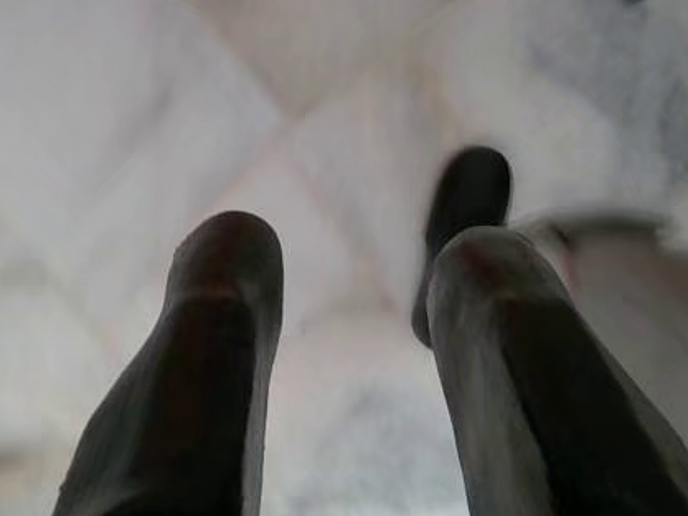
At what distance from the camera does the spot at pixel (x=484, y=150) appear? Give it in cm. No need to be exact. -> 64 cm
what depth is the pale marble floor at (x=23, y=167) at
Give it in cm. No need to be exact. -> 66 cm
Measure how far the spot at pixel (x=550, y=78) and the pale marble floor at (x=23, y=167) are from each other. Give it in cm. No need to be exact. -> 53 cm
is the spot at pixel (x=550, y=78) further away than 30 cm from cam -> Yes
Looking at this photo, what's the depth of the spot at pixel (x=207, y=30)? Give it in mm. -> 639 mm
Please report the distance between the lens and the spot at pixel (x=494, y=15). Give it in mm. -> 630 mm
